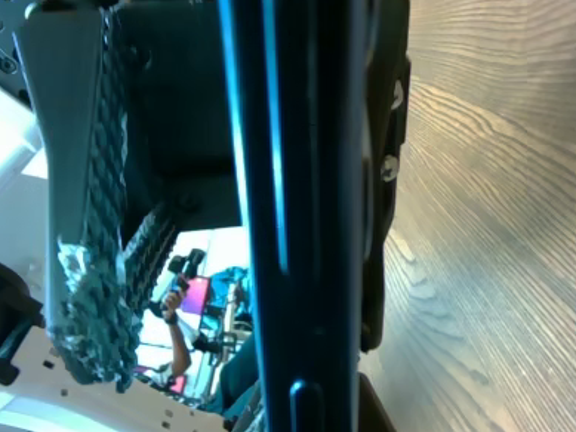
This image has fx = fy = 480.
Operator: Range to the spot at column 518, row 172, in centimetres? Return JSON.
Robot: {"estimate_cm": 33.4}
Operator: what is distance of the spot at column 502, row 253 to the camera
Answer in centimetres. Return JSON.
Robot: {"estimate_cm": 33.4}
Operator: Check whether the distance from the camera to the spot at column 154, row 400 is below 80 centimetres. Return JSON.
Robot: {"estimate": true}
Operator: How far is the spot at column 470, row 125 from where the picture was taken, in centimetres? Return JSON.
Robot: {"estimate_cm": 43.0}
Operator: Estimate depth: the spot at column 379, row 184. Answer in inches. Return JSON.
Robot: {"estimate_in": 5.0}
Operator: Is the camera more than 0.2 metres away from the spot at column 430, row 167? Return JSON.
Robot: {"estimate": true}
